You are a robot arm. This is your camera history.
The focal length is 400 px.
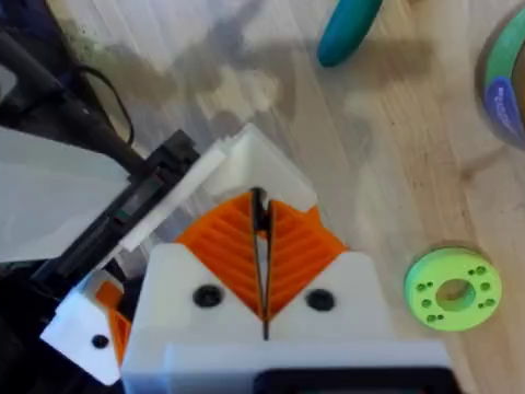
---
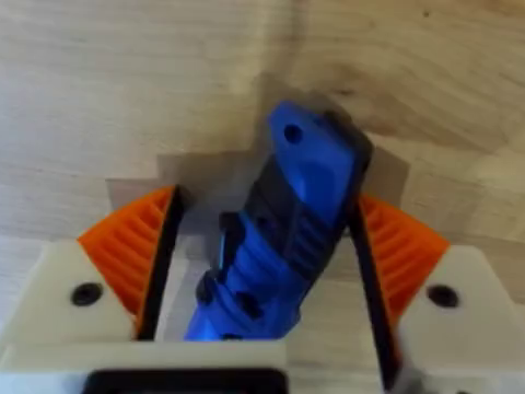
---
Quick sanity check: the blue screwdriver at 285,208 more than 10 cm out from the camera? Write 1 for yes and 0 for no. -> 1
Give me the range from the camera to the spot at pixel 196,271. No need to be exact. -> 22 cm.
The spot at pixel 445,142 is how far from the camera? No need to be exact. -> 18 cm.
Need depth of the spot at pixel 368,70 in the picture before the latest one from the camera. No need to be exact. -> 35 cm.
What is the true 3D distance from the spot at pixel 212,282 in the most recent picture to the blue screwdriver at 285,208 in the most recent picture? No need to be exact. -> 7 cm.
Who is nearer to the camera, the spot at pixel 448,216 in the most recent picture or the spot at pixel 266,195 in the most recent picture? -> The spot at pixel 266,195 in the most recent picture.
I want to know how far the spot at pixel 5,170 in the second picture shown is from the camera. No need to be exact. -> 18 cm.
